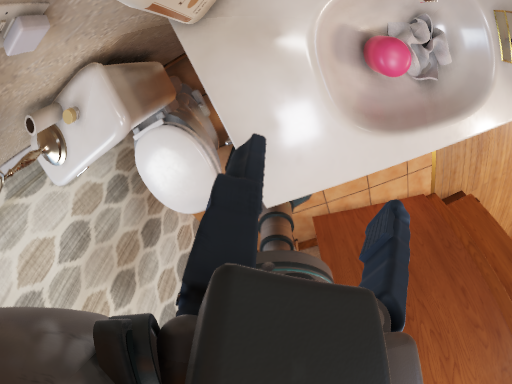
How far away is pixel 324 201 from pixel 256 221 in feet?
4.857

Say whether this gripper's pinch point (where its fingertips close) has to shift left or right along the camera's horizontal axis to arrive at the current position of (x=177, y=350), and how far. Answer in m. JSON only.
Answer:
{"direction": "left", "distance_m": 0.018}

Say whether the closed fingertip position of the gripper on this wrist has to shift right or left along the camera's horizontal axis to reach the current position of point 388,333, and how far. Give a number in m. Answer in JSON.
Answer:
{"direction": "right", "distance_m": 0.041}

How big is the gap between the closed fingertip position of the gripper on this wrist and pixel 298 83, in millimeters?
248

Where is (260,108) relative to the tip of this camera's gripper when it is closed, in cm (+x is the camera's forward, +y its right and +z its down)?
(21.1, 0.5, -11.8)

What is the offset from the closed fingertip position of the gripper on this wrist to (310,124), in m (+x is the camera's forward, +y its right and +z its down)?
(0.222, 0.092, -0.094)

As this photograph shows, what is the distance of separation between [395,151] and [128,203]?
113.6cm

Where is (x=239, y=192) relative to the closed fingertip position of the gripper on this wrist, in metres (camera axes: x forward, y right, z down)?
(-0.062, -0.009, 0.023)

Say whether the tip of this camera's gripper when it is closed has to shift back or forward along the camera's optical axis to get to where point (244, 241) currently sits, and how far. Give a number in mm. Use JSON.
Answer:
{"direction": "back", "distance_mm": 79}

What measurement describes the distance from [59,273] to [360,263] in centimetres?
141.8

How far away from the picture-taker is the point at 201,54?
31.0 centimetres

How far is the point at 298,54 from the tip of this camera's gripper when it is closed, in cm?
25.8

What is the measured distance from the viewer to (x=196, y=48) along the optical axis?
0.997 feet

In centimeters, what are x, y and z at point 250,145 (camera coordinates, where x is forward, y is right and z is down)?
(12.4, -0.3, -2.6)

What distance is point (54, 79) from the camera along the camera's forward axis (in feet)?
1.004

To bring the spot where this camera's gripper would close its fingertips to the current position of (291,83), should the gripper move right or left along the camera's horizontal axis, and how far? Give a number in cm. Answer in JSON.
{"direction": "right", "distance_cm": 5.5}

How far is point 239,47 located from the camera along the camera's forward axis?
0.303m

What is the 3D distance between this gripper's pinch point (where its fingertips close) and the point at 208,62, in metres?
0.265

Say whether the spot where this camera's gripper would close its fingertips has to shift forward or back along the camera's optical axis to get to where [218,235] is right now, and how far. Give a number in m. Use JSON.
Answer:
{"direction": "back", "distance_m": 0.080}

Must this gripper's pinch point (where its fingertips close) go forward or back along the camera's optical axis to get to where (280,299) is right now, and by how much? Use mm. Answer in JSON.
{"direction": "back", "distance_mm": 119}
